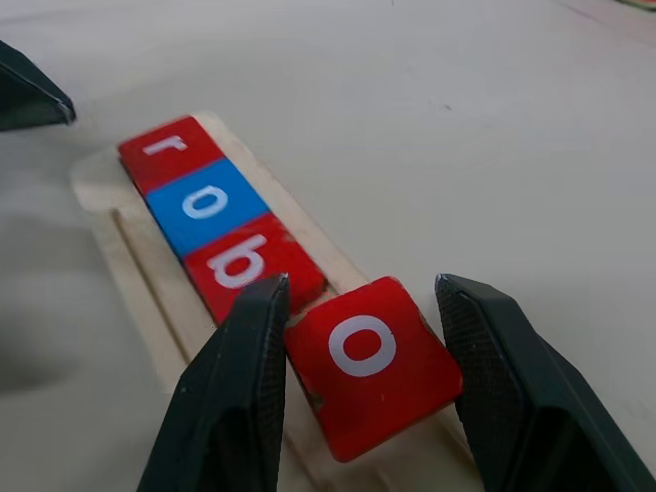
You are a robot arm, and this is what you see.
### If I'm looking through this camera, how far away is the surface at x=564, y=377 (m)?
0.07

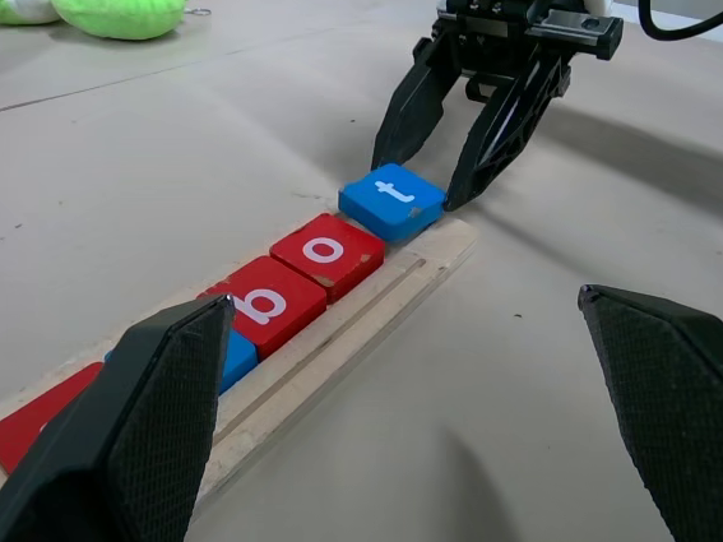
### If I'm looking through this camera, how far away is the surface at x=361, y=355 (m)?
0.15

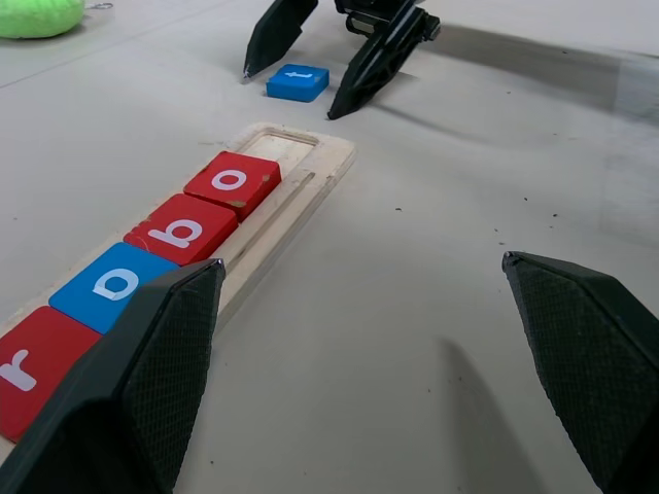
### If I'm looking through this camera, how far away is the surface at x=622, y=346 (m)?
0.06

